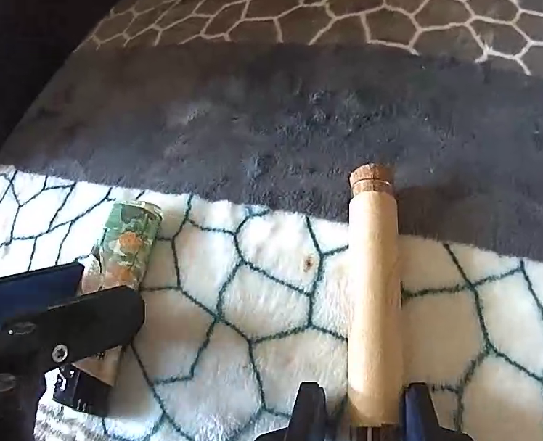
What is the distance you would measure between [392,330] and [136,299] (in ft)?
0.264

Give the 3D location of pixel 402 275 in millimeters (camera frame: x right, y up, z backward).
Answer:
(40, -17, -133)

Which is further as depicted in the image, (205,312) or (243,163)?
(243,163)

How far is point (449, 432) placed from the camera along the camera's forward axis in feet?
0.285

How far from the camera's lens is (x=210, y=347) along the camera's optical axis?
0.449 feet

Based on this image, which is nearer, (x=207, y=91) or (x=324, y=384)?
(x=324, y=384)

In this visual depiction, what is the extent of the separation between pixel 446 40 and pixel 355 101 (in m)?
0.059

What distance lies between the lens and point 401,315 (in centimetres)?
12.6

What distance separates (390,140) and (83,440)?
15.4cm

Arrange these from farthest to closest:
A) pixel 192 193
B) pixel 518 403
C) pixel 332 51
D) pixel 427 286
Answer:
1. pixel 332 51
2. pixel 192 193
3. pixel 427 286
4. pixel 518 403

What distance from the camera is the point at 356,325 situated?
119mm

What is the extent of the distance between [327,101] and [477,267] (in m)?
0.091

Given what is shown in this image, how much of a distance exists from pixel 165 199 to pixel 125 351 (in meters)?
0.060

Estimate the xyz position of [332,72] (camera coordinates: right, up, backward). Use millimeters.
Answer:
(24, 65, -188)

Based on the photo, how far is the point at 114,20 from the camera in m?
0.274

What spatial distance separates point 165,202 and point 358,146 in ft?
0.249

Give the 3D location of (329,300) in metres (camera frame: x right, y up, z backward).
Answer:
(0.017, -0.024, -0.135)

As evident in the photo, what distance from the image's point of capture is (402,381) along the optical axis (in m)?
0.111

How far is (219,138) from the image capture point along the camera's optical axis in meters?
0.183

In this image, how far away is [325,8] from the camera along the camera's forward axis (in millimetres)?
218

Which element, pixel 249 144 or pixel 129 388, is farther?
pixel 249 144

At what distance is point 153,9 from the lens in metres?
0.266

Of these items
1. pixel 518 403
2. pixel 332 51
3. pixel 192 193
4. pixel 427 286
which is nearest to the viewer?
pixel 518 403
